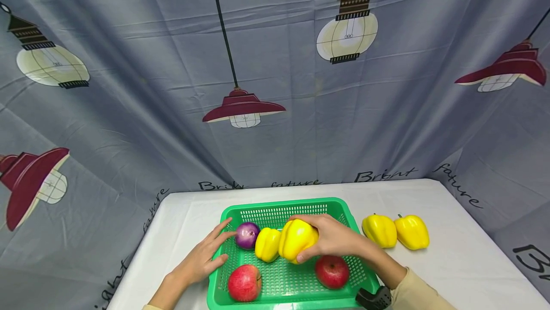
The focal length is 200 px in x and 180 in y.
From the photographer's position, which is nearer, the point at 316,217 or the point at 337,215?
the point at 316,217

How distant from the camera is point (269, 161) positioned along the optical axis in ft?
2.102

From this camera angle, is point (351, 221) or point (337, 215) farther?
point (337, 215)

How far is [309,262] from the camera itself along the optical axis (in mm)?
520

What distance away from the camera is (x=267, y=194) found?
73.3 cm

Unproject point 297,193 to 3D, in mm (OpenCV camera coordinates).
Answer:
(96, 152, 723)

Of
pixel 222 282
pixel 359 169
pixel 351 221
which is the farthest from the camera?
pixel 359 169

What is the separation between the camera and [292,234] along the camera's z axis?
0.413m

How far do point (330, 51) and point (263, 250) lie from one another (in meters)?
0.535

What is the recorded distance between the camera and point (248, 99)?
0.472 m

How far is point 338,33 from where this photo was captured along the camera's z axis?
392mm

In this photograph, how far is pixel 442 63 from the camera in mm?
438

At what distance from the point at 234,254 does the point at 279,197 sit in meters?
0.251

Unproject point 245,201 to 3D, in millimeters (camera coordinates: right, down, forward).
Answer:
(-86, 180, 712)

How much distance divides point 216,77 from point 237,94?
0.198 feet

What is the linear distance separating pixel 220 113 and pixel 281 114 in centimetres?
15.5

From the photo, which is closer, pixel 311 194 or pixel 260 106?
pixel 260 106

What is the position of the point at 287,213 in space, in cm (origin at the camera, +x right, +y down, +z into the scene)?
(4.7, 18.1, 56.7)

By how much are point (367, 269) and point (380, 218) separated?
184mm

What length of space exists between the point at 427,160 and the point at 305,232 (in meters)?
0.542

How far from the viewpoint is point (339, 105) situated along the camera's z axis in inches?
20.22

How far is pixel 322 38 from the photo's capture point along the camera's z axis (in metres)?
0.395

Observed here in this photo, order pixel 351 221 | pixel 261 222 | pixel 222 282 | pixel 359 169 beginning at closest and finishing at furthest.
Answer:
1. pixel 222 282
2. pixel 351 221
3. pixel 261 222
4. pixel 359 169
